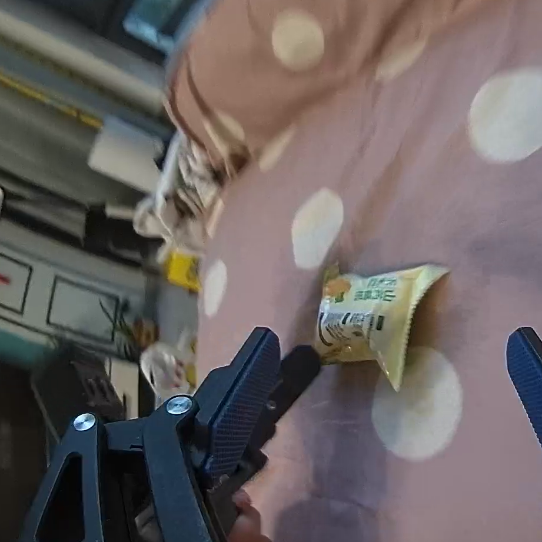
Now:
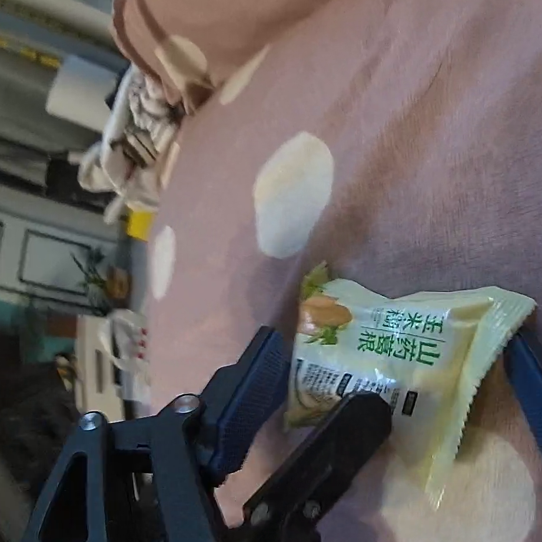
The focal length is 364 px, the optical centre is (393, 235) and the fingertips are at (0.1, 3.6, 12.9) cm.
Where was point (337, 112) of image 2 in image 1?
[344, 176]
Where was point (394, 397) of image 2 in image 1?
[371, 319]
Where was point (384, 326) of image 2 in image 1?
[368, 286]
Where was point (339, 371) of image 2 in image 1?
[344, 312]
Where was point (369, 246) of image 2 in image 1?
[364, 254]
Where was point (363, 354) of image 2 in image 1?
[356, 301]
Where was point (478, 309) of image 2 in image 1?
[415, 273]
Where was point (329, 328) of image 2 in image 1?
[339, 294]
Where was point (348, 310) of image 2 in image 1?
[349, 283]
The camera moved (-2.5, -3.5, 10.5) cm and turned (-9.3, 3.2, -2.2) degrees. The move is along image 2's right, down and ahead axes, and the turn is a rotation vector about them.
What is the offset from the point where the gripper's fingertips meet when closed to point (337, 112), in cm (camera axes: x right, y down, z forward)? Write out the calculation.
Same point in image 1: (344, 176)
Lens distortion: too large to triangulate
Depth ≈ 18.7 cm
Right of the camera ≈ -3.0 cm
Down from the camera ≈ -6.6 cm
Offset = (right, down, depth) − fingertips = (-3.0, -6.6, 18.7) − (0.1, 3.6, 12.9) = (-3.1, -10.2, 5.8) cm
If I closed now, would that point be between the fingertips? no
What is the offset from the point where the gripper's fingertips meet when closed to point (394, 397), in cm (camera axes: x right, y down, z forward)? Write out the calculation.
Same point in image 1: (371, 319)
Lens distortion: significant, but it mostly cancels in the depth
Corrected for the turn = (371, 319) rotated by (9.3, -3.2, 2.2) degrees = (349, 258)
Disparity in y = 258 − 397 = -139 px
Pixels from centre = 258 − 235 = 23 px
Depth = (focal length × move down − pixels from centre × move ahead) / disparity = (364 × (-3.5) − 23 × 10.5) / (-139) = (-1274 − 241.5) / (-139) = -1515.5 / (-139) = 10.9 cm
Right of the camera ≈ 0.0 cm
Down from the camera ≈ 5.2 cm
Offset = (right, down, depth) − fingertips = (0.0, 5.2, 10.9) − (0.1, 3.6, 12.9) = (-0.1, 1.6, -2.0) cm
If I closed now, would that point be between the fingertips? yes
